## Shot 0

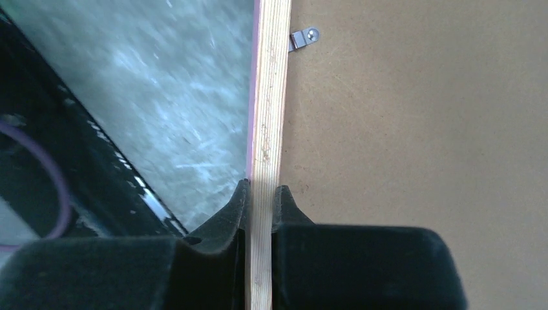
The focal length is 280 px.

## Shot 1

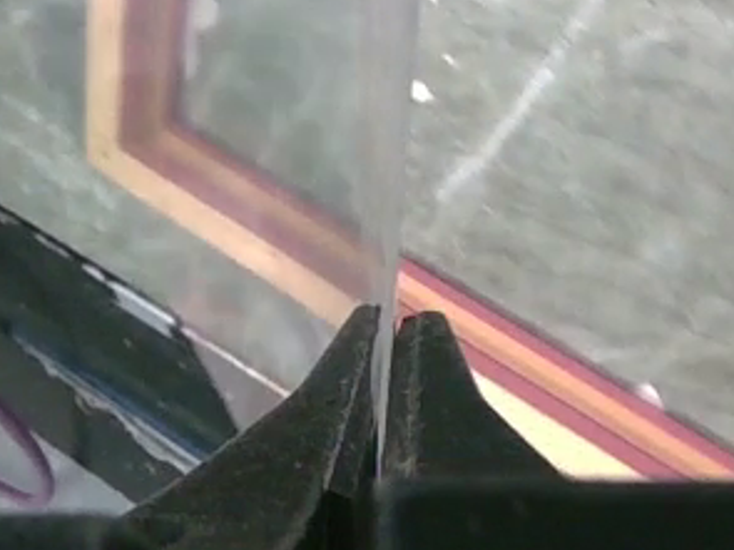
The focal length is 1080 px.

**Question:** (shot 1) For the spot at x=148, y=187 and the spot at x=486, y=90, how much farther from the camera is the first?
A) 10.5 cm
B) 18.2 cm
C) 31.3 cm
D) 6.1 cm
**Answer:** A

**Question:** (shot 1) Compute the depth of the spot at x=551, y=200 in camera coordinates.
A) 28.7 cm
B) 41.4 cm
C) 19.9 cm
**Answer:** A

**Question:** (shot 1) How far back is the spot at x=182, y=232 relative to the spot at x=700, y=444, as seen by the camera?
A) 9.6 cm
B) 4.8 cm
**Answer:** A

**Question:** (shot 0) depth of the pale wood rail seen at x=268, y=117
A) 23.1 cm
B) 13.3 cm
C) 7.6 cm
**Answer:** B

